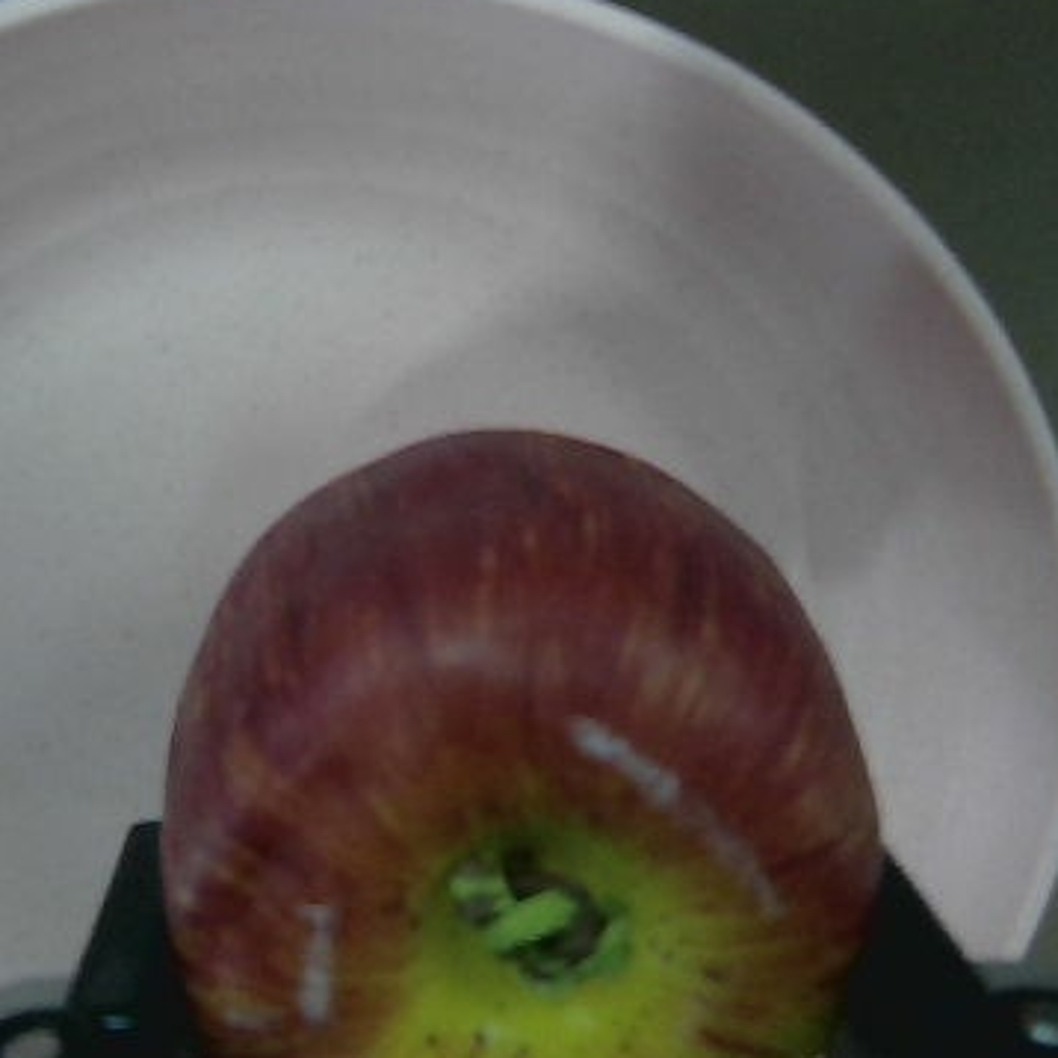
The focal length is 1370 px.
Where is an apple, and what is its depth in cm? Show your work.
Position in the image: (524, 823)
Endpoints: (169, 762), (861, 762)
Apparent span = 861 − 169 = 692 px
Physical span ≈ 6.5 cm
Distance from the camera = focal length × physical span ÷ apparent span = 1370 × 6.5 ÷ 692 = 12.9 cm
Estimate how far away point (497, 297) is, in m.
0.177
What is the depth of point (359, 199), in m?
0.171
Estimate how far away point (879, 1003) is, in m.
0.121
